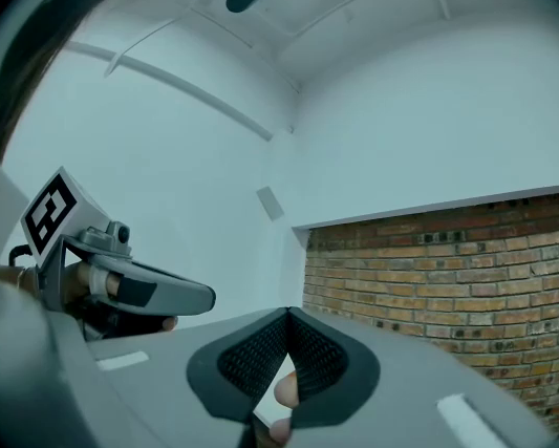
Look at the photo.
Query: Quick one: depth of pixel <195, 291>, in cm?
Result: 11.9 centimetres
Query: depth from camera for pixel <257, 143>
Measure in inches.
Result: 45.3 inches
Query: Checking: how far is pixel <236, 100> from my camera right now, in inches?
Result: 40.2 inches
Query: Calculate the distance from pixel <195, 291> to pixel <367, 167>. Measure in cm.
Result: 87.3 centimetres
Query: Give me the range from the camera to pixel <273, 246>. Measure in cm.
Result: 104.1 centimetres
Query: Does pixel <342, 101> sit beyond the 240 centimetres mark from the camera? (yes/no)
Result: no
